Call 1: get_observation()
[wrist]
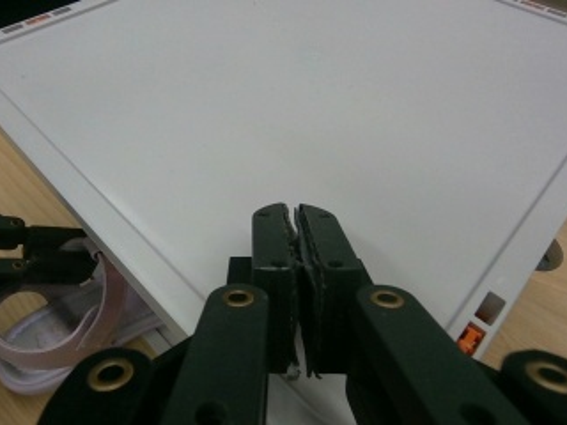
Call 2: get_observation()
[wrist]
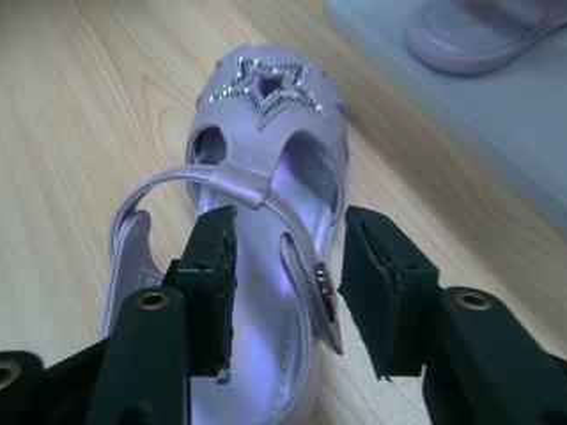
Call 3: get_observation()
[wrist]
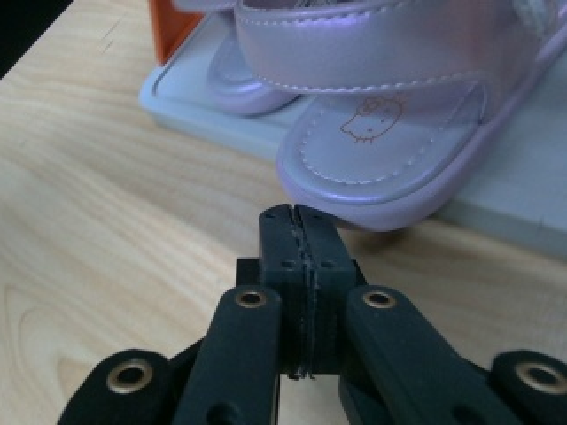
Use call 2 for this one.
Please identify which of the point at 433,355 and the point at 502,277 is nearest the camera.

point at 433,355

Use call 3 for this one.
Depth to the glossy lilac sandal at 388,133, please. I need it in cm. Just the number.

11.1

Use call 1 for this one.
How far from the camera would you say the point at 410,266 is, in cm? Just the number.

11.4

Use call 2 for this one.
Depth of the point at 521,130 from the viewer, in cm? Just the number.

18.7

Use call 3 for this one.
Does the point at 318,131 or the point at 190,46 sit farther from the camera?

point at 190,46

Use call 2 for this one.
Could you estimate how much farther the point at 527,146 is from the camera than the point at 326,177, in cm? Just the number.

2.7

